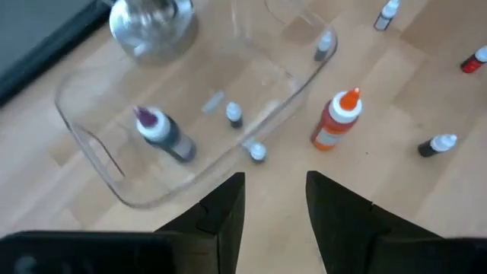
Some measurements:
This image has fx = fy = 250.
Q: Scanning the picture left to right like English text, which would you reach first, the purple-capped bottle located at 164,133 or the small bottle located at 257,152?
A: The purple-capped bottle
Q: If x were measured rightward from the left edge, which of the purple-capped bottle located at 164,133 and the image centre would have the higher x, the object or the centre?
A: The centre
